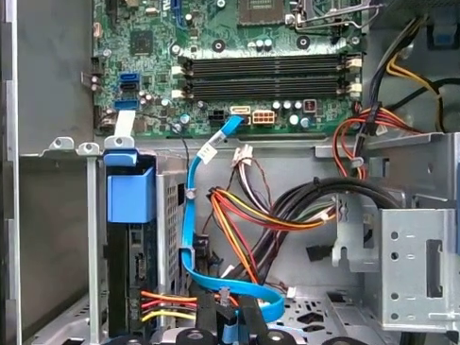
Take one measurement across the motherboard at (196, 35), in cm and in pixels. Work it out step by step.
True size: about 24.4 cm
Edges: (93, 35), (362, 35)
Apparent size = 362 - 93 = 269 px
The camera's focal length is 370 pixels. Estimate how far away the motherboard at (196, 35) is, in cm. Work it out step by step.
Distance = focal length * true size / apparent size = 370 * 24.4 / 269 = 33.6 cm
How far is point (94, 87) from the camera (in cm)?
34.5
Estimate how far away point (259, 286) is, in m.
0.202
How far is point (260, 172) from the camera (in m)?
0.347
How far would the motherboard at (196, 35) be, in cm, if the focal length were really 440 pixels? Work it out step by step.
Distance = focal length * true size / apparent size = 440 * 24.4 / 269 = 39.9 cm
